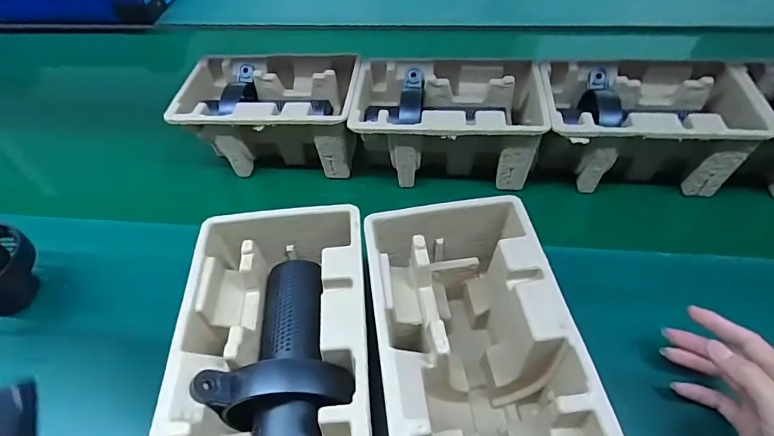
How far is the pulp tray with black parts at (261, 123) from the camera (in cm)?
59.3
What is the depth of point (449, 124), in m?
0.514
